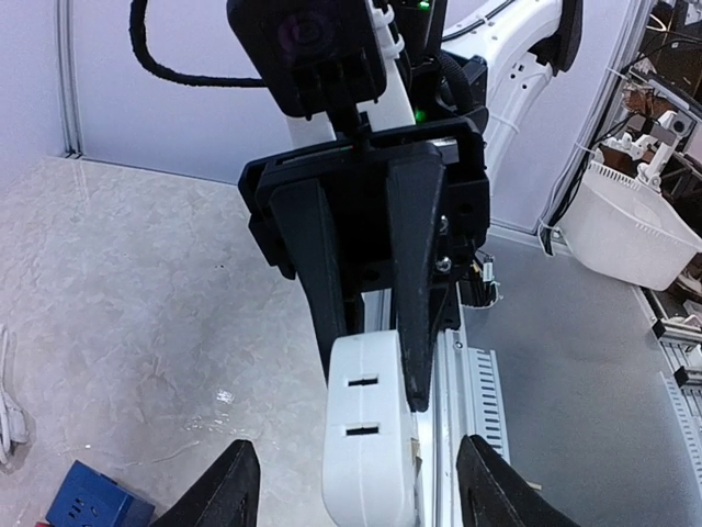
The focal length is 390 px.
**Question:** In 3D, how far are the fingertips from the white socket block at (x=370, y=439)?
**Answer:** 26 millimetres

